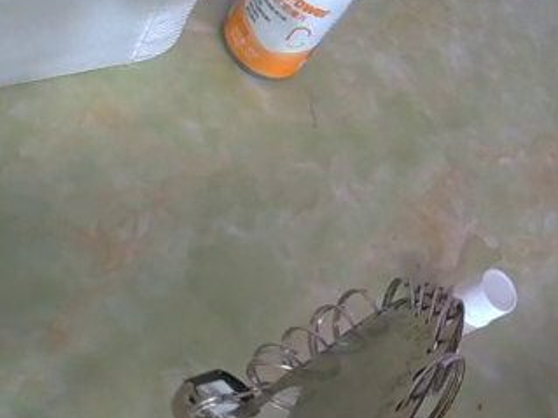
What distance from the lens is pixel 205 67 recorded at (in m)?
0.40

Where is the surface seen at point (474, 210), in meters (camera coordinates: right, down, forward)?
(0.132, 0.002, 0.463)

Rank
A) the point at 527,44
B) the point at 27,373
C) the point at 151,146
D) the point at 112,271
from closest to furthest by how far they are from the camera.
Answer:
the point at 27,373 < the point at 112,271 < the point at 151,146 < the point at 527,44

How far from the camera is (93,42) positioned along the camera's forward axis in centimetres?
33.5

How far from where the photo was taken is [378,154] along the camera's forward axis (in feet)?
1.45

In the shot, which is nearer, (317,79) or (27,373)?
(27,373)

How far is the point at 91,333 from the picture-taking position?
29.9 centimetres

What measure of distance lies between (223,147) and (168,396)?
14.2 centimetres

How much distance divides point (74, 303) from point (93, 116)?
0.10 metres

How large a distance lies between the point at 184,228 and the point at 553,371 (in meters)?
0.26

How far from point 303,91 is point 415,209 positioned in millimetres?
101

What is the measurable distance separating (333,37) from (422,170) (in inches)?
4.18

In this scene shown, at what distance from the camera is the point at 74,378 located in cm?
28.6

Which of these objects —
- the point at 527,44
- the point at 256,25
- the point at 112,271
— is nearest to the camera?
the point at 112,271

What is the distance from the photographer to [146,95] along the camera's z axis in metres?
0.37

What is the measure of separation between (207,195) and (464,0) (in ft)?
1.06

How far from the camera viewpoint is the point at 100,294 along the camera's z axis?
12.18 inches

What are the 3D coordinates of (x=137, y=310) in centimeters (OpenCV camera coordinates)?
(-6.5, 4.7, 31.5)

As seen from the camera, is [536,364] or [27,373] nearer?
[27,373]

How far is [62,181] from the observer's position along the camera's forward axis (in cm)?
32.6

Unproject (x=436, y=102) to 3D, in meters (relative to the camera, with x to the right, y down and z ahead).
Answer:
(0.111, -0.075, 0.494)

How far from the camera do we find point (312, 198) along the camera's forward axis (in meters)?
0.40

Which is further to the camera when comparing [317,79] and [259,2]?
[317,79]
